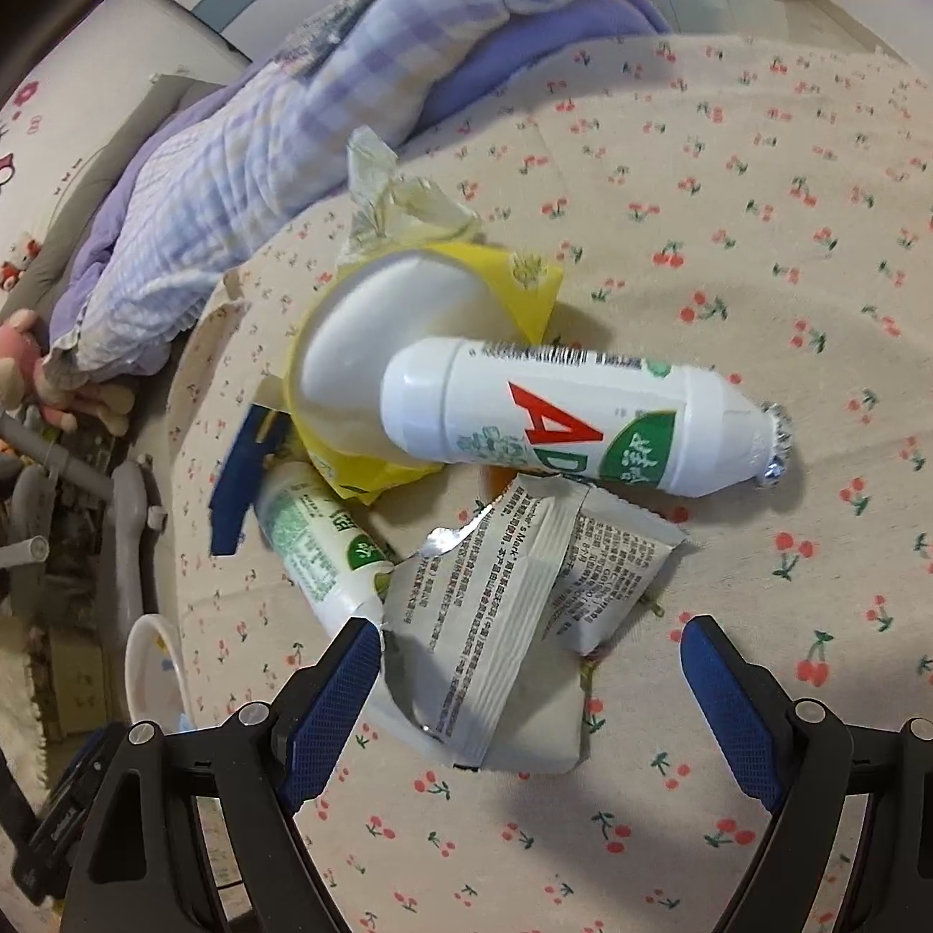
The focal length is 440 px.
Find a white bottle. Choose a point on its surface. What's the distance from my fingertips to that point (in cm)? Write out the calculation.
Where the fingertips would meet: pixel (536, 627), depth ≈ 12.9 cm
White bottle: pixel (583, 413), depth ≈ 10.8 cm
Forward = object depth − fingertip depth = 10.8 − 12.9 = -2.1 cm
Right of the fingertips ≈ 1.1 cm
Down from the fingertips ≈ -5.9 cm
Total distance = √(forward² + right² + down²) = √((-2.1)² + 1.1² + (-5.9)²) = 6.4 cm
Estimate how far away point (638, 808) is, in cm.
12.3
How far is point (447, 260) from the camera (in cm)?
11.6
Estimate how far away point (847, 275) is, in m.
0.13
